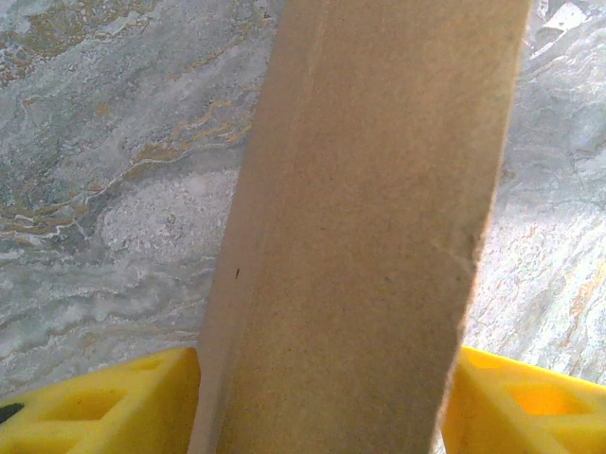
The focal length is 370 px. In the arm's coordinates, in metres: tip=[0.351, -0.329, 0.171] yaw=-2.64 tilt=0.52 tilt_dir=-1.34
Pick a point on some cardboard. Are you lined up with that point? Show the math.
Cardboard: at (344, 286)
Spot straight below the gripper: (312, 367)
Gap right in the image ≈ 0.002 m
Gap up in the image ≈ 0.023 m
Image right, in the arm's axes = (cos(yaw), sin(yaw)) = (cos(-2.64), sin(-2.64)) = (-0.877, -0.481)
Image up, in the arm's axes = (-sin(yaw), cos(yaw)) = (0.481, -0.877)
Move = gap right × image right + gap up × image up = 0.002 × (-0.877, -0.481) + 0.023 × (0.481, -0.877) = (0.009, -0.021) m
Goal = tip + move = (0.351, -0.329) + (0.009, -0.021) = (0.360, -0.350) m
Length of the move = √(0.009² + (-0.021)²) = 0.023 m
Lined up (within 0.02 m)? 0.023 ≥ 0.02, so no
